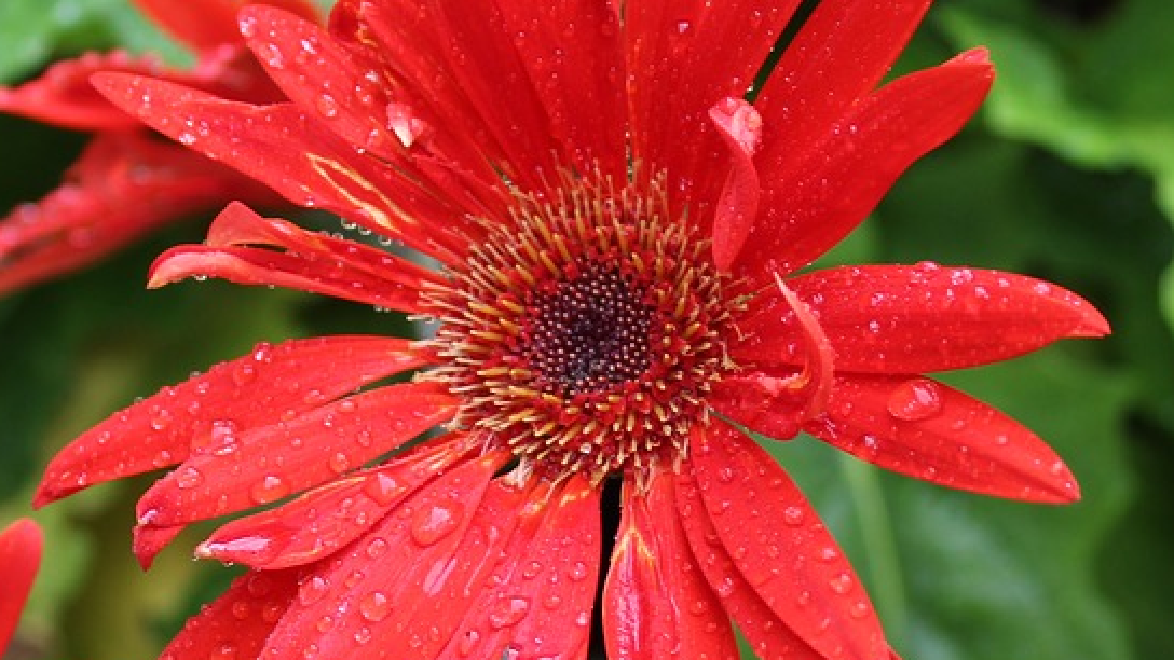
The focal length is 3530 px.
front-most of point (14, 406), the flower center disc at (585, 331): flower center disc at (585, 331)
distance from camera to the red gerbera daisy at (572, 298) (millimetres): 274
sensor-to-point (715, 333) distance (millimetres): 269
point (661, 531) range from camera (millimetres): 262
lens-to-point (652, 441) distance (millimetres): 269
